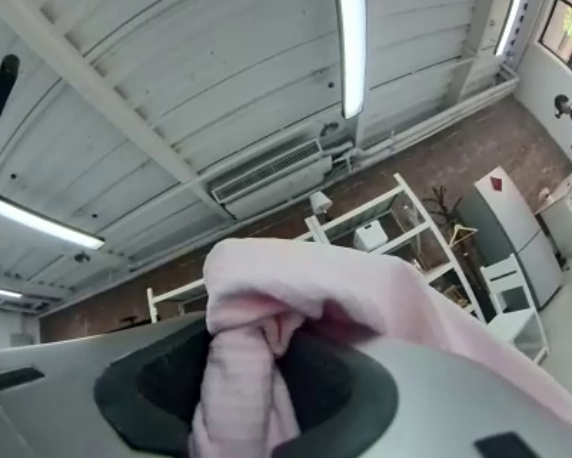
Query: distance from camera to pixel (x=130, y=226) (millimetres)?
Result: The depth is 2745 millimetres.
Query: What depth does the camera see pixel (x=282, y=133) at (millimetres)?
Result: It's roughly 2375 millimetres from the lens.
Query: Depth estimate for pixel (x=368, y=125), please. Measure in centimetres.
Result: Its depth is about 307.1 centimetres.
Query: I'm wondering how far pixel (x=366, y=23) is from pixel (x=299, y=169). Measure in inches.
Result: Best guess: 69.6 inches.
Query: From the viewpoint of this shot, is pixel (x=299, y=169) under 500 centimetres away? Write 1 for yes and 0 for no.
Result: 1
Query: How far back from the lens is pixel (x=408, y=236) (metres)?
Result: It's about 2.143 metres away.
